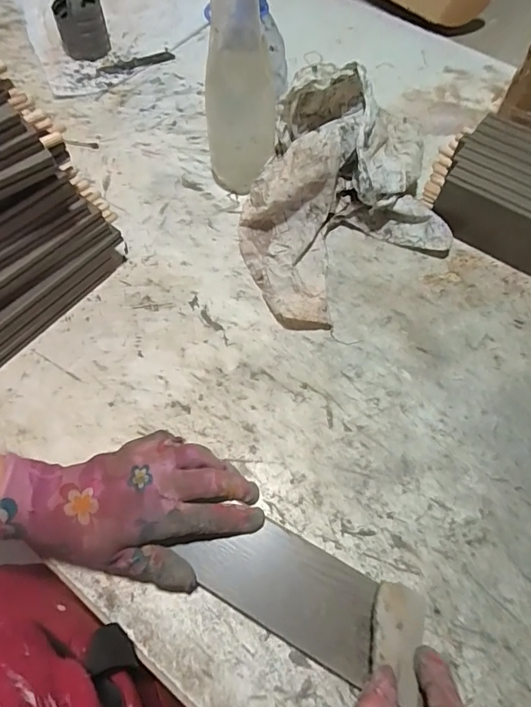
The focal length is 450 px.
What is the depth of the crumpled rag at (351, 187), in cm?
46.3
